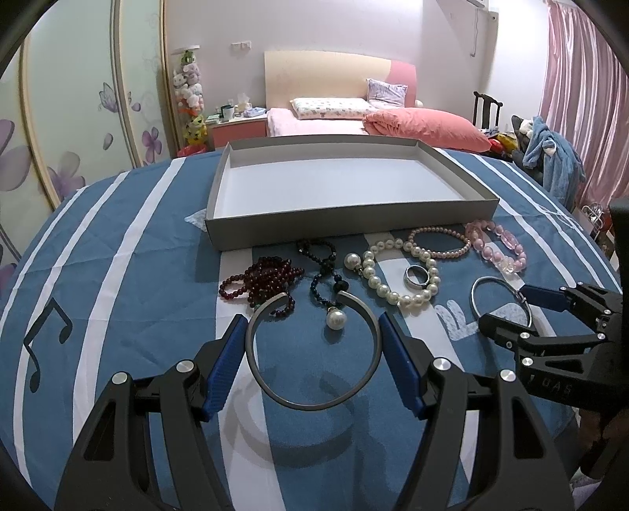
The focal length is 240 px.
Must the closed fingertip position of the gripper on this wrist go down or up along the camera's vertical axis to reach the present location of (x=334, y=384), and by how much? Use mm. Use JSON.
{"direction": "down", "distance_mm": 42}

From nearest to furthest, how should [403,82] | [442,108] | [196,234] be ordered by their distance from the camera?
[196,234] → [403,82] → [442,108]

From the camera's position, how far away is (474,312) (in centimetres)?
16.3

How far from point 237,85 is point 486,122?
2.581 meters

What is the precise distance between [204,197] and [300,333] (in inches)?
8.36

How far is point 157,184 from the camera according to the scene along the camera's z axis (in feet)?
1.007

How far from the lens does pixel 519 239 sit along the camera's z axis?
23.7 centimetres

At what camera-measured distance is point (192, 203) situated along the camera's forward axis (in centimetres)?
26.4

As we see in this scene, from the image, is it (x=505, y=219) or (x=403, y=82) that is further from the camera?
(x=403, y=82)

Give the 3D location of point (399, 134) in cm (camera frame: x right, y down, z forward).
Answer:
(44.8, -63.3, 110.7)

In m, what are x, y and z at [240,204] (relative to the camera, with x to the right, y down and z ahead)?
(-0.081, -0.056, 0.257)

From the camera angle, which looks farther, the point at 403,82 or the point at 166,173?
the point at 403,82

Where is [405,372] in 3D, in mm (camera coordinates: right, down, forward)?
(33, 43, 77)

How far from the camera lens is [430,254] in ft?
0.657

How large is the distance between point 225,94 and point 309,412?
2358 millimetres

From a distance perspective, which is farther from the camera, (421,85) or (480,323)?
(421,85)

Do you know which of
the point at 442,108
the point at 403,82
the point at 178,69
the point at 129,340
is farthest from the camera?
the point at 442,108

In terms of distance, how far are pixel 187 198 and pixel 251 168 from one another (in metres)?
0.102

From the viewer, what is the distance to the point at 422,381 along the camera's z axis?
0.217 feet

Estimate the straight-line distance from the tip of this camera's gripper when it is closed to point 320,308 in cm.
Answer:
3.8

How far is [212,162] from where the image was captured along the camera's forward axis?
1.153 ft

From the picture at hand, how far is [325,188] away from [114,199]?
1.094 feet

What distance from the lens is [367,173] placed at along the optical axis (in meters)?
0.323

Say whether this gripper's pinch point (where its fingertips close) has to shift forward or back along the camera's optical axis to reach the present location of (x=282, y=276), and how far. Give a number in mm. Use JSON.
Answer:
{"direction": "forward", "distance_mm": 43}

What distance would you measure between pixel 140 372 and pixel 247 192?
224 millimetres

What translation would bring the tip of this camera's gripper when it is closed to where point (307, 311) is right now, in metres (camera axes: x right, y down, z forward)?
(-0.004, 0.004, 0.035)

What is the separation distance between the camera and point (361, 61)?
1.689 m
